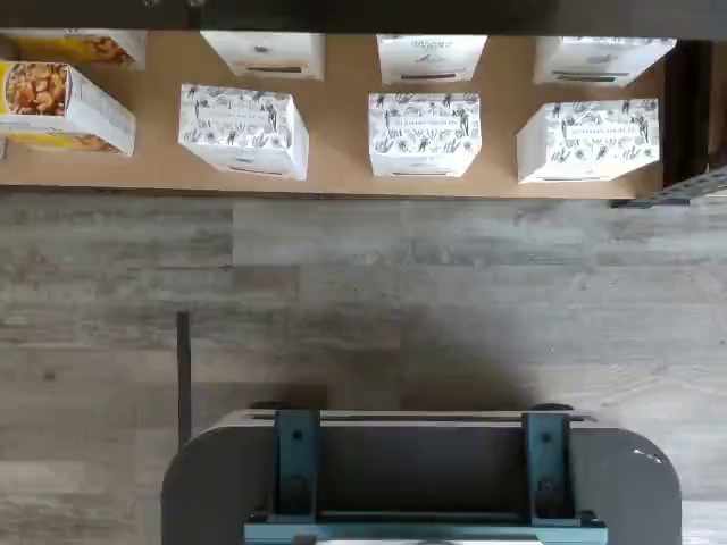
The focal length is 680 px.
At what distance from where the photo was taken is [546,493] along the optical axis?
643mm

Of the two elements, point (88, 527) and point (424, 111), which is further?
point (88, 527)

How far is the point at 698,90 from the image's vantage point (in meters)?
0.841

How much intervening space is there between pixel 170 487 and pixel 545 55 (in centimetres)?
65.9

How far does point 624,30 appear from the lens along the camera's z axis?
33.1 centimetres

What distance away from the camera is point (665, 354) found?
988mm

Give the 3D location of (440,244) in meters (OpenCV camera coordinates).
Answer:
(0.098, -0.059, 0.996)

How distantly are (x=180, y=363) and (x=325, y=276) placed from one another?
9.81 inches

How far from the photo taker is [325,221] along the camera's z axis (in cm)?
100.2

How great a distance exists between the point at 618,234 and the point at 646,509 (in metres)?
0.441

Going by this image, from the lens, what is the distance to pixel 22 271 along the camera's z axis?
1014 mm

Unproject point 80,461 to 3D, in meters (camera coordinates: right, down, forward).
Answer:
(-0.432, 0.260, 1.017)

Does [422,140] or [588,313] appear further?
[588,313]

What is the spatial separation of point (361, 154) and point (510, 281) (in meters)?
0.282

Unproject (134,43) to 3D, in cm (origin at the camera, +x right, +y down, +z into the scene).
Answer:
(-30.8, -31.1, 89.0)

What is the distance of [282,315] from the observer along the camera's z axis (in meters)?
1.003

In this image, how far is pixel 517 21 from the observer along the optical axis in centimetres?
32.8

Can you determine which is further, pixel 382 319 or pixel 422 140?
pixel 382 319

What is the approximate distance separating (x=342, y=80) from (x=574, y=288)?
1.445 ft

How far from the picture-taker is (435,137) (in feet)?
2.450

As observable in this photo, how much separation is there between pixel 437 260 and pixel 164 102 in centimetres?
43.7
